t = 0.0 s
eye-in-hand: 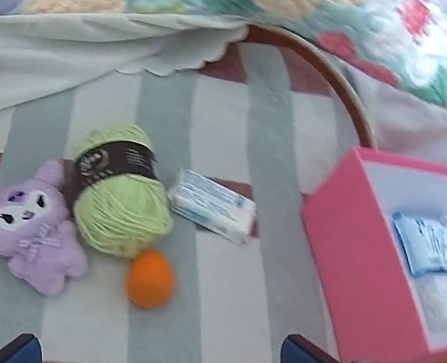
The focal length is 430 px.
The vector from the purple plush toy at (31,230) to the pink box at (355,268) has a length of 29cm.
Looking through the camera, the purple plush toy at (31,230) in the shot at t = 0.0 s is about 32cm away.
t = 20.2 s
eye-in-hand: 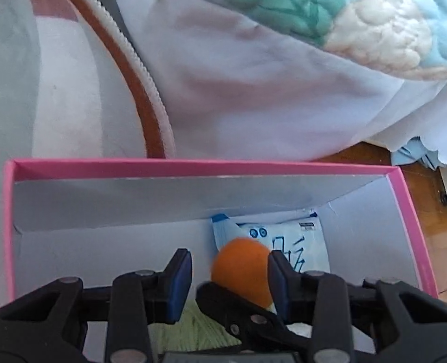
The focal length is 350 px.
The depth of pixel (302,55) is 18cm.
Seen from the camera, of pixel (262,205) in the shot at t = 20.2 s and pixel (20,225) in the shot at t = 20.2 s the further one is pixel (262,205) in the shot at t = 20.2 s.
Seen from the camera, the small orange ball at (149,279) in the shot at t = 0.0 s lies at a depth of 33cm.
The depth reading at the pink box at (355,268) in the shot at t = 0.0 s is 39cm.
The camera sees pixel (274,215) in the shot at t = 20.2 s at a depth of 30cm.
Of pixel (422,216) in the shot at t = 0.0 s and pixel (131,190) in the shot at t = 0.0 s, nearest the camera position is pixel (131,190) in the shot at t = 0.0 s.
